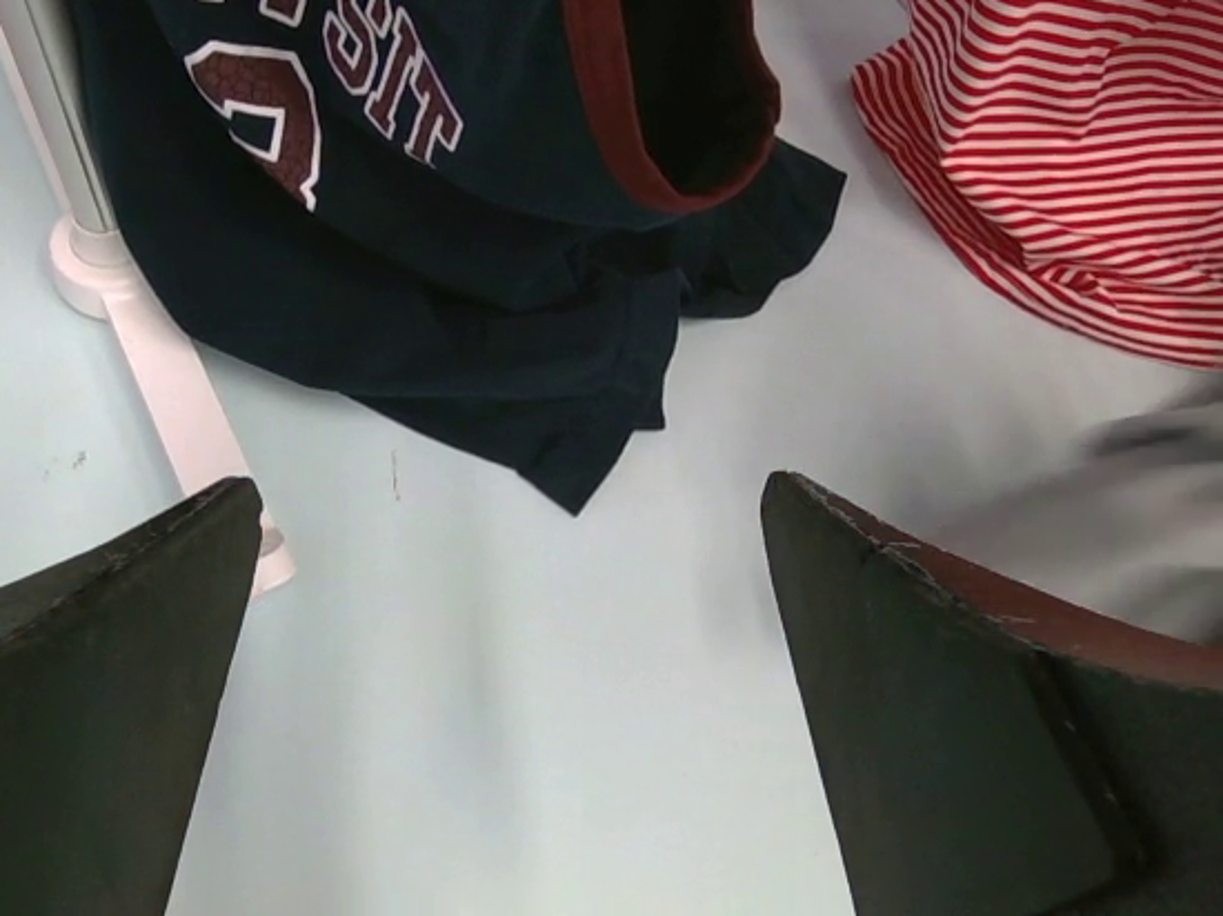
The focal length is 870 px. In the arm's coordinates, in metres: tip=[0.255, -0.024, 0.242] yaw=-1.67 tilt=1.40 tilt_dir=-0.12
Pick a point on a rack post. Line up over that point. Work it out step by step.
Rack post: at (92, 183)
Going straight down, the gripper lands at: (435, 721)
Error right in the picture ≈ -0.155 m
Error up in the picture ≈ 0.194 m
Picture right, in the arm's axes = (cos(yaw), sin(yaw)) = (cos(-1.67), sin(-1.67)) = (-0.099, -0.995)
Picture up, in the arm's axes = (-sin(yaw), cos(yaw)) = (0.995, -0.099)
Move = error right × picture right + error up × picture up = -0.155 × (-0.099, -0.995) + 0.194 × (0.995, -0.099) = (0.208, 0.135) m
Goal = tip + move = (0.255, -0.024) + (0.208, 0.135) = (0.463, 0.111) m
Length of the move = √(0.208² + 0.135²) = 0.248 m
Lined up before moving (within 0.02 m)? 0.248 ≥ 0.02, so no
